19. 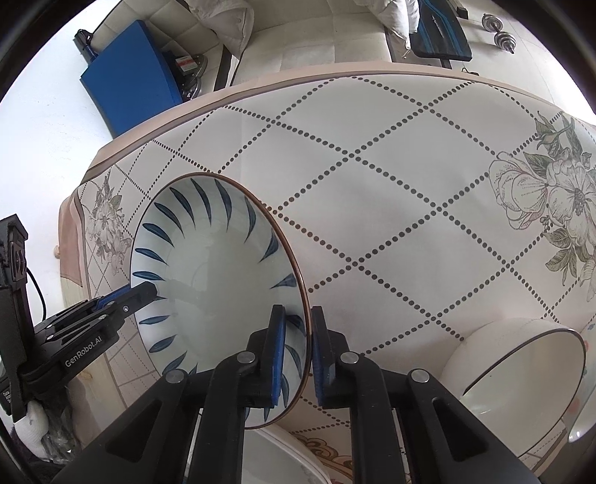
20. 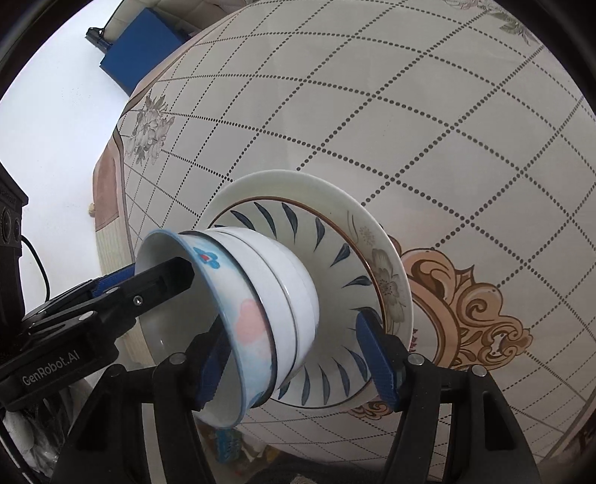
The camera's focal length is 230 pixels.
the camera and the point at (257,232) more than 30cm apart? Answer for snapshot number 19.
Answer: no
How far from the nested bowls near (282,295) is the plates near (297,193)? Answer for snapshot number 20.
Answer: 6.6cm
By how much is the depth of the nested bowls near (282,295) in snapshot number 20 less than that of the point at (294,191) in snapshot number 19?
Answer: 4.3cm
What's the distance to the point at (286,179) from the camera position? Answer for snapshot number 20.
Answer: 14.7cm
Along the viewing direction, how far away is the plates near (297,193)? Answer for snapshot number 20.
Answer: 14.3cm
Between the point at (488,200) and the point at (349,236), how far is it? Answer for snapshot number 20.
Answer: 10.9cm
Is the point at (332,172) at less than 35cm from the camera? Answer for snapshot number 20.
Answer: yes
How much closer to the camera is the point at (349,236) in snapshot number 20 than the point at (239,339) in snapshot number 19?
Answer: 2.1cm
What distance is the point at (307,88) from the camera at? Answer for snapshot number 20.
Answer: 16.8cm
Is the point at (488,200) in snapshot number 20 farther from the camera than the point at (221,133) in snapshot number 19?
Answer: no
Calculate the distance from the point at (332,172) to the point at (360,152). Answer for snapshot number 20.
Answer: 2.7cm
